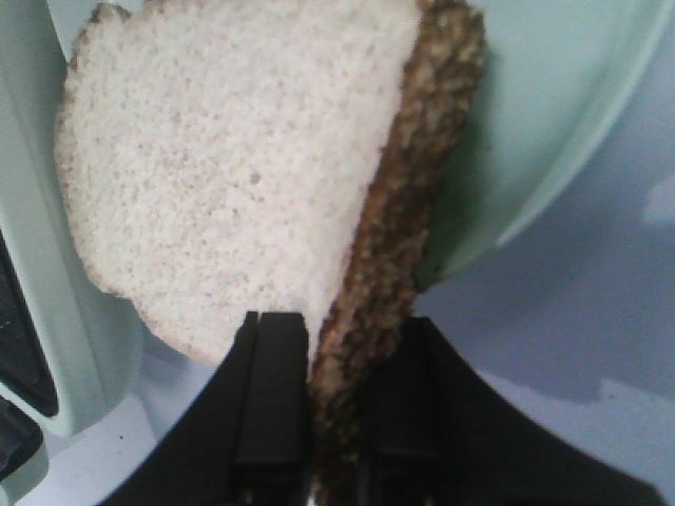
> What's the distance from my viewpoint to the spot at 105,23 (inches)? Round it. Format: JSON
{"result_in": 5}
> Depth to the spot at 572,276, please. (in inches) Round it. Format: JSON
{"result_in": 4}
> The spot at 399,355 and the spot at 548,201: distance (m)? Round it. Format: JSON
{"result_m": 0.04}
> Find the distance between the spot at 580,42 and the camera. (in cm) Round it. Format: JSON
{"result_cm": 9}
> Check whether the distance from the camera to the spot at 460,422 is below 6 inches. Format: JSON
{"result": true}
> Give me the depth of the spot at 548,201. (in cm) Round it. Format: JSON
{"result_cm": 11}
